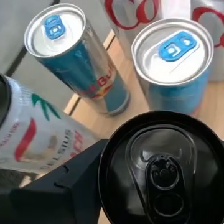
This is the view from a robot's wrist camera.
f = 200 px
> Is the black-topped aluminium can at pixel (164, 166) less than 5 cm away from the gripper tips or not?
Yep
